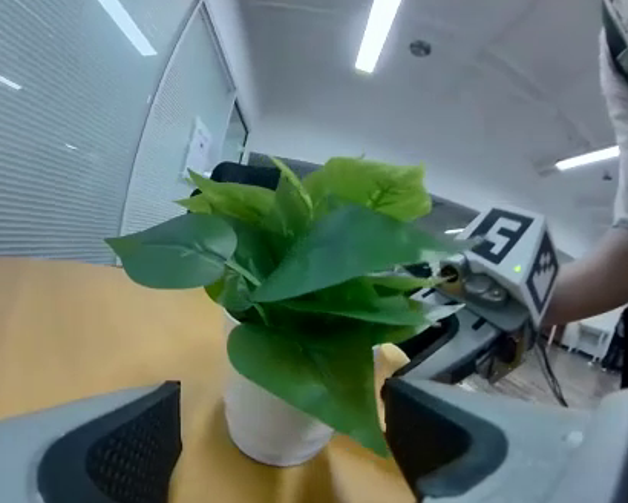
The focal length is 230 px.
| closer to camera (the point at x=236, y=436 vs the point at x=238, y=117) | The point at x=236, y=436 |
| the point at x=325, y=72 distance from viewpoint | 2.84 m |
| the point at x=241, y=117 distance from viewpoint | 2.60 m |
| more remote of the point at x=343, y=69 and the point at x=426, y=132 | The point at x=426, y=132 |
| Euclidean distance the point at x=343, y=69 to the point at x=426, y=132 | 1.52 m |
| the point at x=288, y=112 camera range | 3.19 m |
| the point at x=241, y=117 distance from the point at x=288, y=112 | 0.88 m |
